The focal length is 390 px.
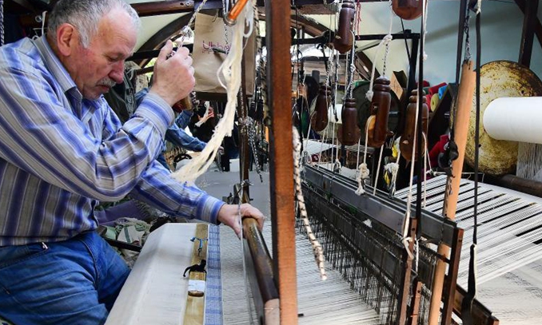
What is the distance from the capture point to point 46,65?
114 cm

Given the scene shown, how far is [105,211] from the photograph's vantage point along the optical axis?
9.44 feet

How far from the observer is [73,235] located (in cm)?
127

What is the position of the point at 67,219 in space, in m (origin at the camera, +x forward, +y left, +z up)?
(1.23, 0.62, -0.17)

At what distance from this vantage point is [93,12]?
1.09 metres

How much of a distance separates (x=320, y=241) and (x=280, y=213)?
0.97m

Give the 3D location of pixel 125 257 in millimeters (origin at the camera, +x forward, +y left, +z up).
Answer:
(2015, 730, -481)

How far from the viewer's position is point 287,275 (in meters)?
0.70

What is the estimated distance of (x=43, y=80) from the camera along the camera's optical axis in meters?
1.03

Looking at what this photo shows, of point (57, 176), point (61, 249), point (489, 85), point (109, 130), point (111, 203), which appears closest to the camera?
point (57, 176)

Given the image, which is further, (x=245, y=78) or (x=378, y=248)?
(x=245, y=78)

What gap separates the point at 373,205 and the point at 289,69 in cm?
70

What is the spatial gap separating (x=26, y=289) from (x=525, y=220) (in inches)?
70.3

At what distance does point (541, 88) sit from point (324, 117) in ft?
5.02

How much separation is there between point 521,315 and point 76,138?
142 centimetres

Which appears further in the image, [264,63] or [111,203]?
[111,203]

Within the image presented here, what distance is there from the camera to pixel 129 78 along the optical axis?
11.2ft

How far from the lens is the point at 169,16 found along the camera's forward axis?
20.9 feet

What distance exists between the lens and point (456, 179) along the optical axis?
0.93m

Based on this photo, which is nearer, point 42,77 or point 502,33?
point 42,77

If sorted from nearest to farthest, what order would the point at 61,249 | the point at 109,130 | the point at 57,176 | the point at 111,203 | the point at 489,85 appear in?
the point at 57,176 → the point at 61,249 → the point at 109,130 → the point at 489,85 → the point at 111,203

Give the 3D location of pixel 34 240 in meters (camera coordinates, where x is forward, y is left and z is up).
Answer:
(1.17, 0.68, -0.23)

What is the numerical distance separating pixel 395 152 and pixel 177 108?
1.68 meters
